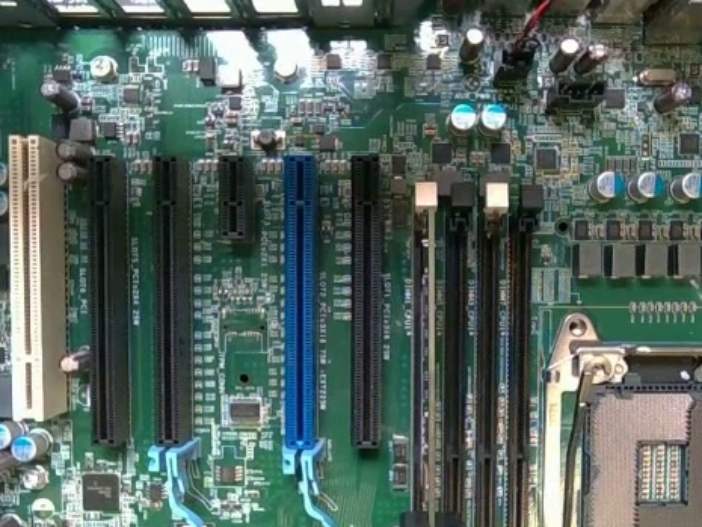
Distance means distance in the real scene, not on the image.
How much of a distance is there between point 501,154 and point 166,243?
0.110 metres

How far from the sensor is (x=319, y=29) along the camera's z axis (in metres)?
0.197

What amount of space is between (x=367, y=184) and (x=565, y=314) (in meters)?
0.076

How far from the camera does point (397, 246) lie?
0.631ft

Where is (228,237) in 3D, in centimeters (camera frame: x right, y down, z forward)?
(-3.8, -0.8, 18.8)

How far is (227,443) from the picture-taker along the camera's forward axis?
0.193 metres

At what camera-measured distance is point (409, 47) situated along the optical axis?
0.195 m

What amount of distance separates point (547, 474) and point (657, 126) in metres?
0.119

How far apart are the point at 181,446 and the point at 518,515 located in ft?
0.362

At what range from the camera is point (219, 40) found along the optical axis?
0.199 m

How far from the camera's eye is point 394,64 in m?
0.195

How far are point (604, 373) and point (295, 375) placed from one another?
98 millimetres

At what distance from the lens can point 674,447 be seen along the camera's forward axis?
0.600 feet

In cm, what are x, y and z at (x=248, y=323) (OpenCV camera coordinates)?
(-3.3, 2.0, 19.4)

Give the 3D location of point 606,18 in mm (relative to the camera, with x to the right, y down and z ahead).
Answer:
(81, -77, 188)

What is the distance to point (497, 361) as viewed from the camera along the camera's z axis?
0.188 metres

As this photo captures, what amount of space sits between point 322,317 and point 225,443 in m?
0.052

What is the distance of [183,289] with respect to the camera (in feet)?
0.636
